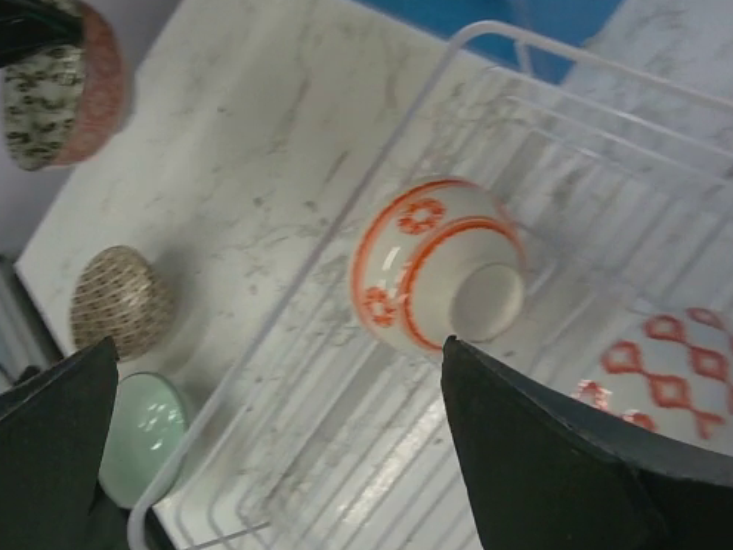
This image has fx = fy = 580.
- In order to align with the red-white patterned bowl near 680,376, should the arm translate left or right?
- From what I can see, right.
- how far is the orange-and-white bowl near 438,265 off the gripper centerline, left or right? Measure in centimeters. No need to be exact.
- About 8 cm to the right.
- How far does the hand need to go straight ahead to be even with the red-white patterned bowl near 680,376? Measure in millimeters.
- About 39 mm along the axis.
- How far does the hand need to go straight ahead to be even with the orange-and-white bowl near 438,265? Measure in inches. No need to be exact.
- 5 in ahead.
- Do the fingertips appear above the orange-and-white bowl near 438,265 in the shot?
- No.
